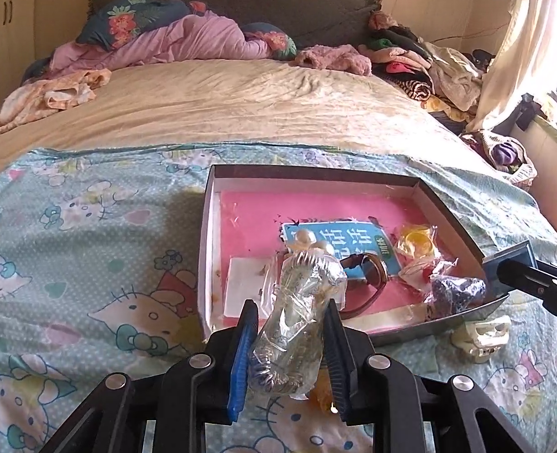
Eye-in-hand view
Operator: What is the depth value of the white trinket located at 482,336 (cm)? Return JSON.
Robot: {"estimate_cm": 20.4}
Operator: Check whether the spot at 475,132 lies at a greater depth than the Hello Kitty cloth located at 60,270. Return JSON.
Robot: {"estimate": true}
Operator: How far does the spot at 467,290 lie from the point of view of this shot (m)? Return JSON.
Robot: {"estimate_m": 0.223}
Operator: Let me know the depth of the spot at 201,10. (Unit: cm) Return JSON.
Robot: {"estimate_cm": 129.9}
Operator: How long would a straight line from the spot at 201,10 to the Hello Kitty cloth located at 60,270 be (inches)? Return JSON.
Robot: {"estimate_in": 69.2}
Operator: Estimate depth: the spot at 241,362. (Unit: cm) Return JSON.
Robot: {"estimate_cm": 7.8}
